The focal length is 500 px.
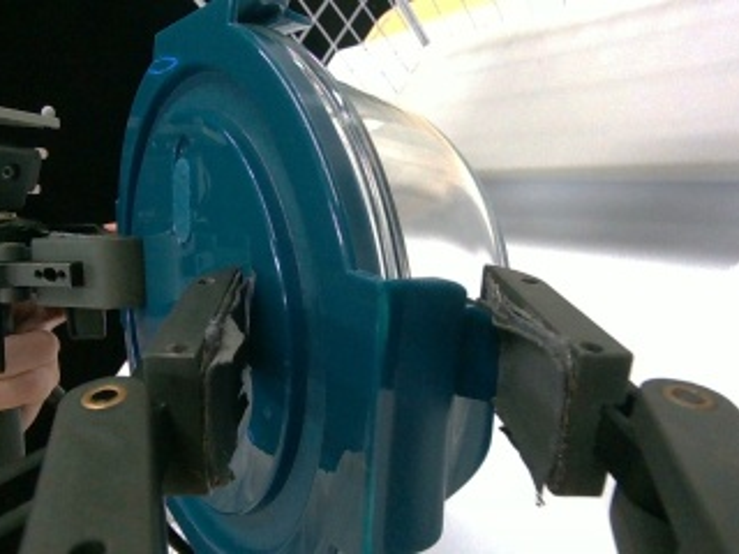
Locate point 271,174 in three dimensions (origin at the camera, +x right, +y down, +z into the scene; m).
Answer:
(-0.018, -0.019, 0.092)

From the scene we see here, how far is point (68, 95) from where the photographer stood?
973 mm

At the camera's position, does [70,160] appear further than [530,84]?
Yes

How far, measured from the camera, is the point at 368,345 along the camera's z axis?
74 millimetres

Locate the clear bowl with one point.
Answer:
(433, 148)

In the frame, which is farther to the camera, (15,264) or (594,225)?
(594,225)

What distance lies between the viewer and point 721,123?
256 mm

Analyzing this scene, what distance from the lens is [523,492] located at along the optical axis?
22.6cm

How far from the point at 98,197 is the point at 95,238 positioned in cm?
107.4

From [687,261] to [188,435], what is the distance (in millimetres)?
247

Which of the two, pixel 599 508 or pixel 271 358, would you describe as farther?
pixel 599 508

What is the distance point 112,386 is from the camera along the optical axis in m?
0.064

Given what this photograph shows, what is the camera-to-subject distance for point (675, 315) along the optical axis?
234 mm

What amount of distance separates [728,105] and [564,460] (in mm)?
261

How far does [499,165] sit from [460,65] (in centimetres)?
13.3

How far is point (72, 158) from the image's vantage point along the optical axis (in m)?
1.015

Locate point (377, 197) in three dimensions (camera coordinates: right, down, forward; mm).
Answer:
(1, -13, 84)

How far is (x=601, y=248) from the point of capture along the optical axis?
272 mm
